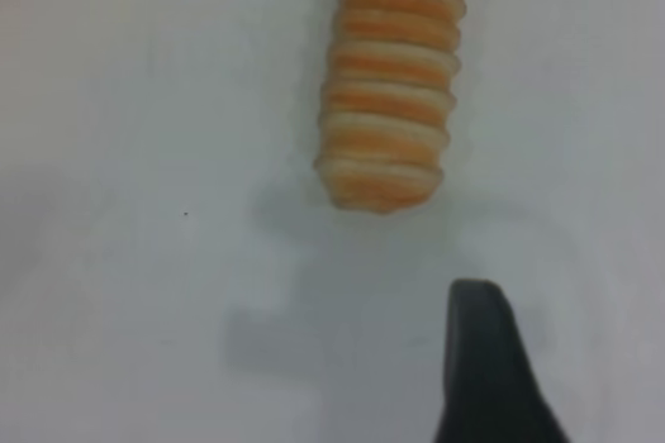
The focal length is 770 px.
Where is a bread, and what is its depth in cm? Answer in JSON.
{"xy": [389, 101], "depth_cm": 34.9}
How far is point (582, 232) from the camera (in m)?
0.396
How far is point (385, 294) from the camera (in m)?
0.381
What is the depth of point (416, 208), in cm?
38.7
